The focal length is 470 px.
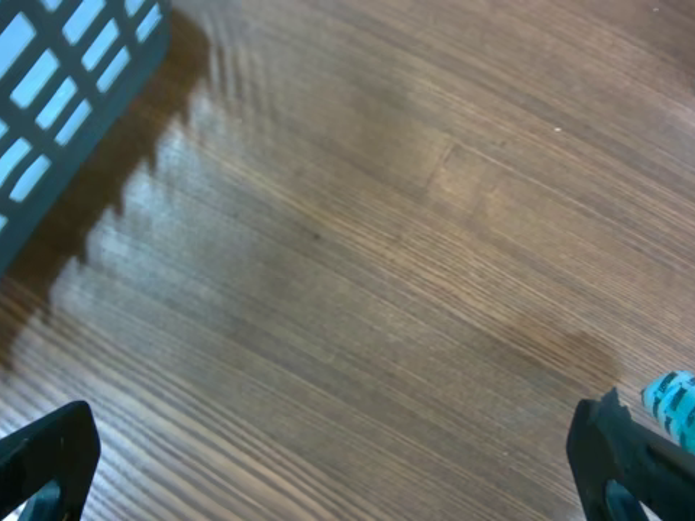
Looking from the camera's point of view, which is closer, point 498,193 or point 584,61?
point 498,193

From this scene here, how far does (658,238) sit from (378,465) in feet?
0.785

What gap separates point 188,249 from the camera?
287 mm

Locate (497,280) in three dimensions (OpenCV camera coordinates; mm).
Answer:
(96, 13, 303)

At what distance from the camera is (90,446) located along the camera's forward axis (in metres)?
0.093

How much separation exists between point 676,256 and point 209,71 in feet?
1.108

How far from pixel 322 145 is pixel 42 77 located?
16.0cm

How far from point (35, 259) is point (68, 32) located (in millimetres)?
142

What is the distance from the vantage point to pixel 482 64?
0.333m

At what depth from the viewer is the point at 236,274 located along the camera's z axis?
0.287m

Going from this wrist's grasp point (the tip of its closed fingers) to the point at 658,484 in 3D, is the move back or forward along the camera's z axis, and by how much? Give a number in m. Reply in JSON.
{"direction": "back", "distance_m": 0.024}

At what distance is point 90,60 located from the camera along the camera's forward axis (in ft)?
0.733

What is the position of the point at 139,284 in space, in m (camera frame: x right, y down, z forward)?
(-0.126, 0.014, 0.279)

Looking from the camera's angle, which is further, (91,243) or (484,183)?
(484,183)

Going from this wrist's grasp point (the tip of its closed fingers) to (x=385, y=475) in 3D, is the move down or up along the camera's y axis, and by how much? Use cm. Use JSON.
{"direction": "down", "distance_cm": 9.1}

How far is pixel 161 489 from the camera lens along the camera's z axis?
10.20 inches

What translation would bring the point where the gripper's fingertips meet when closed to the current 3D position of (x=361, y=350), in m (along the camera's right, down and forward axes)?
(0.012, 0.021, 0.191)

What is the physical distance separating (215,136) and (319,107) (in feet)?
0.234

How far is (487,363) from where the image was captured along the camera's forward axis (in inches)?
11.50

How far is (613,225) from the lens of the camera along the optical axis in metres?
0.319

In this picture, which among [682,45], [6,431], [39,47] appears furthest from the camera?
[682,45]

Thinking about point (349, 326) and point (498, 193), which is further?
point (498, 193)

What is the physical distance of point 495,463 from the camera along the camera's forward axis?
0.281 metres

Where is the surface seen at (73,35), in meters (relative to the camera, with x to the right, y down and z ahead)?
(-0.122, -0.100, 0.203)

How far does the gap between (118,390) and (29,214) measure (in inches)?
4.41

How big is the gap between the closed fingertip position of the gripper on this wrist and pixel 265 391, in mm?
191

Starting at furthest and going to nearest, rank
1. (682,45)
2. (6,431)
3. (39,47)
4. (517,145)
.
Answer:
(682,45), (517,145), (6,431), (39,47)
